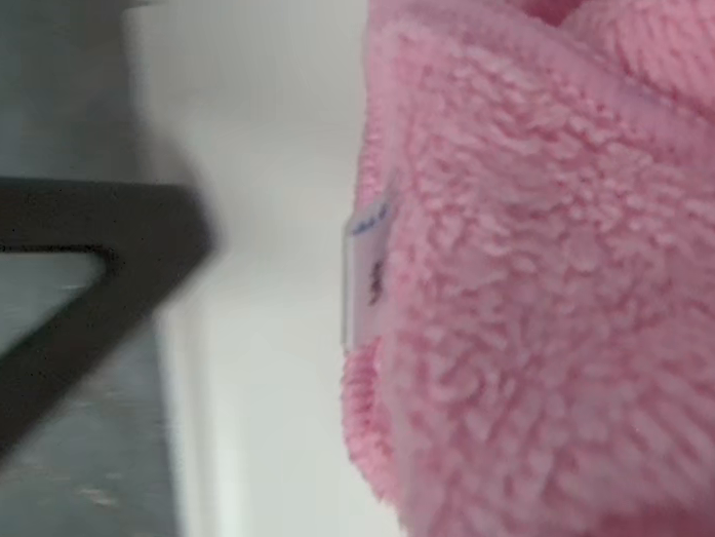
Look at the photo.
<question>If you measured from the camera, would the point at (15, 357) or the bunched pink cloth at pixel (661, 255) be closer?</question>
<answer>bunched pink cloth at pixel (661, 255)</answer>
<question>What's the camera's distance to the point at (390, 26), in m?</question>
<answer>0.097</answer>
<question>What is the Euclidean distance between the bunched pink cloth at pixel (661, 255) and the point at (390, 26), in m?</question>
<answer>0.048</answer>
